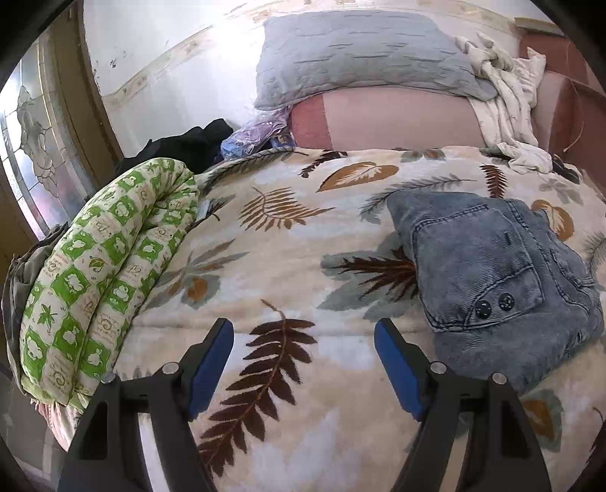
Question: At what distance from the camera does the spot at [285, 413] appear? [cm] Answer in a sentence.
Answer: The distance from the camera to the spot at [285, 413] is 14.8 cm.

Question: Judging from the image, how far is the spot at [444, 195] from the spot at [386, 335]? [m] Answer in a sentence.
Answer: The distance separating the spot at [444, 195] and the spot at [386, 335] is roughly 0.188 m.

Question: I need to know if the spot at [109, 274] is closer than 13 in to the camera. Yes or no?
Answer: Yes

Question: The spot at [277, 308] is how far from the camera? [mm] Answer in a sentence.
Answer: The spot at [277, 308] sits 228 mm from the camera.

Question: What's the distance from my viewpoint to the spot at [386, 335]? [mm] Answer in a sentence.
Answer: Relative to the camera, the spot at [386, 335] sits at a depth of 97 mm.

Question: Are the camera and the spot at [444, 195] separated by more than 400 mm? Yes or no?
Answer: No

